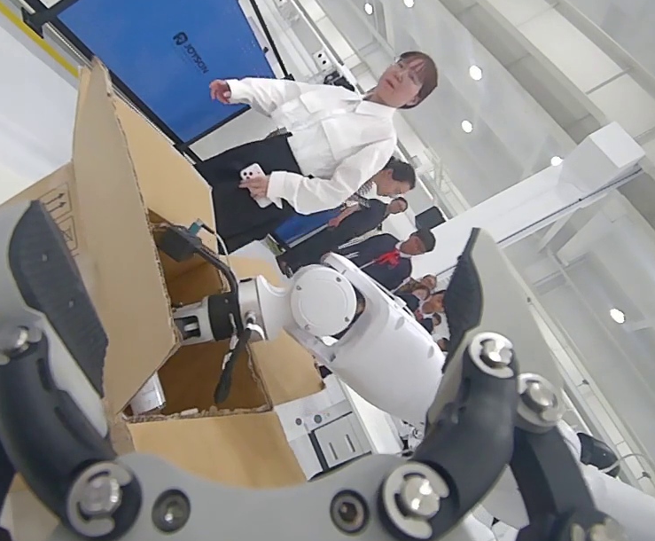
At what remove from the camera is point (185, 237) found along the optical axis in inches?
17.82

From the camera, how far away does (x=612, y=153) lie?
150.84 inches

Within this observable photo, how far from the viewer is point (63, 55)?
2.17 metres

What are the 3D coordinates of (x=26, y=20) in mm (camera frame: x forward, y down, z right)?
(1873, -1333, -1610)

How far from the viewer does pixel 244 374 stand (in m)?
0.55

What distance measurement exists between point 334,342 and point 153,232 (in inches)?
9.53

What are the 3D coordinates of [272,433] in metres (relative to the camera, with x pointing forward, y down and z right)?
(0.526, 0.193, -0.066)

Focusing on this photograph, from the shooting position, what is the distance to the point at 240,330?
1.560ft

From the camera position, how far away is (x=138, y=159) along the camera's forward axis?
0.46 meters

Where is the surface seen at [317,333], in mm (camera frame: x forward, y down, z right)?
(459, 64, -11)

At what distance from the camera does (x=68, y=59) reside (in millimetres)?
2216

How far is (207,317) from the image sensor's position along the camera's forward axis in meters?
0.47

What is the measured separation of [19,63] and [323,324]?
2.20m

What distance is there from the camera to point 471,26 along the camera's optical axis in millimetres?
5078
